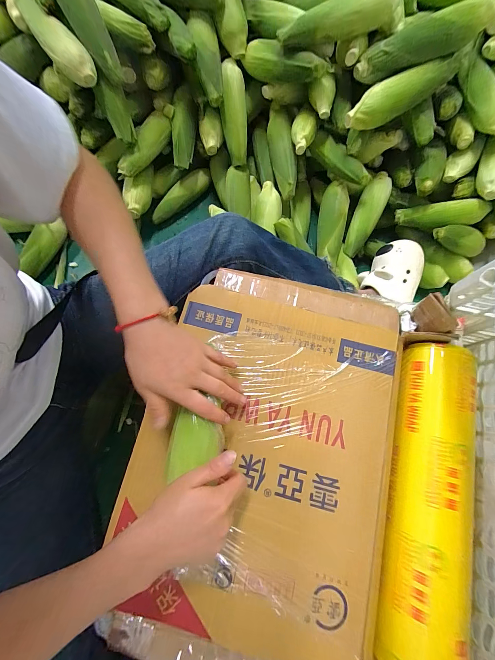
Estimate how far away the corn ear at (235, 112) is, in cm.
67.4
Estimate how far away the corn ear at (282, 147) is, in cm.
68.9
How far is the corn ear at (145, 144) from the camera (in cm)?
69.3
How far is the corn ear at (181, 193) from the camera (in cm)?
78.8
